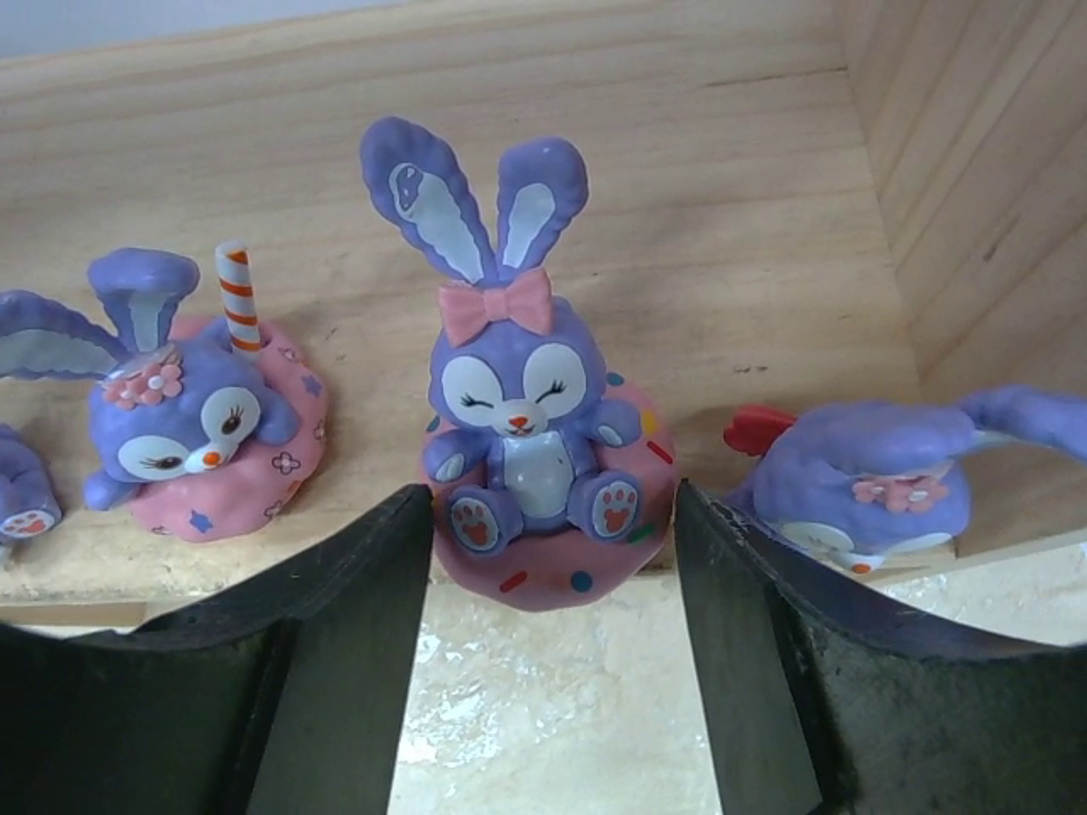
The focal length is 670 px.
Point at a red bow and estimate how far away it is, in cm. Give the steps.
Pixel: (469, 309)
Edge pixels: (443, 318), (551, 298)
Size in pixels = √((551 − 443)² + (318 − 298)²) = 110 px
Actual size ≈ 2.1 cm
Depth = focal length × actual size ÷ size in pixels = 670 × 2.1 ÷ 110 = 12.8 cm
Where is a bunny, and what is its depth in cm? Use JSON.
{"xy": [175, 403], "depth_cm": 13.4}
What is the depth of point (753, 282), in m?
0.180
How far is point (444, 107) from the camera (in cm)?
21.3
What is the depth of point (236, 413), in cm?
14.6
